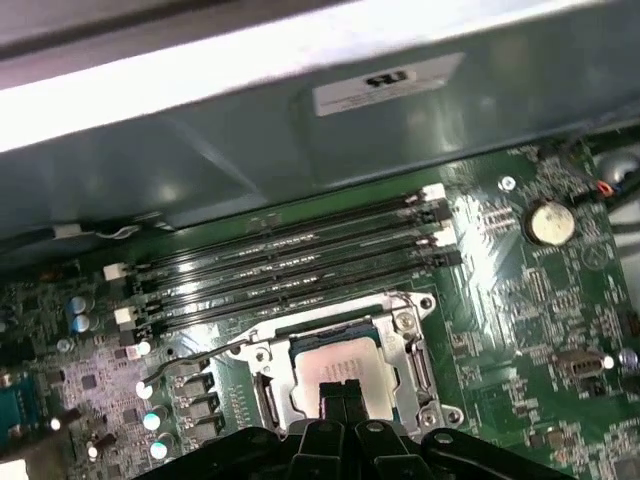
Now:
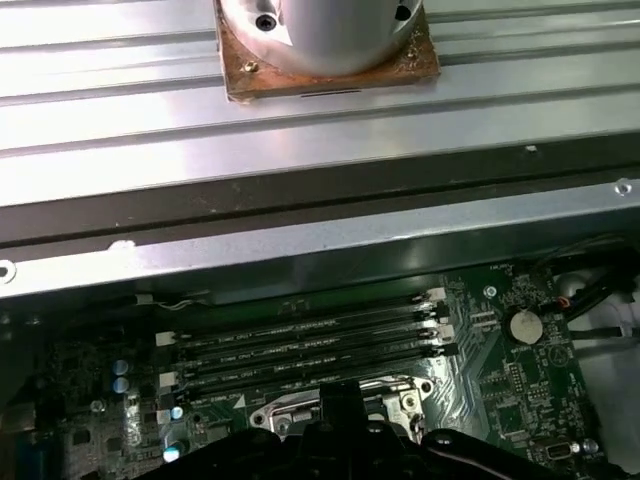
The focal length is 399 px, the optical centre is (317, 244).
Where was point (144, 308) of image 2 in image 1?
[85, 239]
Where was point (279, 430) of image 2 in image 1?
[257, 359]
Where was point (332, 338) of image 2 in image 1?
[311, 255]
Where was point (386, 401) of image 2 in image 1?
[377, 322]
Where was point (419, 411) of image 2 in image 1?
[417, 331]
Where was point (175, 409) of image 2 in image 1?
[142, 344]
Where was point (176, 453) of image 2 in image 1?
[152, 389]
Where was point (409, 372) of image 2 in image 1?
[405, 287]
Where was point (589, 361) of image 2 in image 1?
[635, 259]
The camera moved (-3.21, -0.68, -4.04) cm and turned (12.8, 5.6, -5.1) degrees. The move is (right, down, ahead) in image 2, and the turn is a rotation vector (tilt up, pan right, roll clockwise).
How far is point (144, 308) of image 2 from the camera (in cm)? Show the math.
In image 1: (85, 239)
Lens distortion: small
With the camera's turn undone = (85, 239) rotated by (-12.8, -5.6, 5.1) degrees = (22, 308)
Shift in x = 22 - 144 = -122 px
Pixels from centre = 22 - 317 = -295 px
Depth = (focal length * move right - pixels from centre * move ahead) / shift = (399 * (-3.21) - (-295) * (-4.04)) / (-122) = (-1280.79 - 1191.8) / (-122) = -2472.59 / (-122) = 20.3 cm
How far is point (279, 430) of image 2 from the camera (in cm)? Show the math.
In image 1: (257, 359)
Lens distortion: small
With the camera's turn undone = (257, 359) rotated by (-12.8, -5.6, 5.1) degrees = (193, 459)
Shift in x = 193 - 279 = -86 px
Pixels from centre = 193 - 317 = -124 px
Depth = (focal length * move right - pixels from centre * move ahead) / shift = (399 * (-3.21) - (-124) * (-4.04)) / (-86) = (-1280.79 - 500.96) / (-86) = -1781.75 / (-86) = 20.7 cm
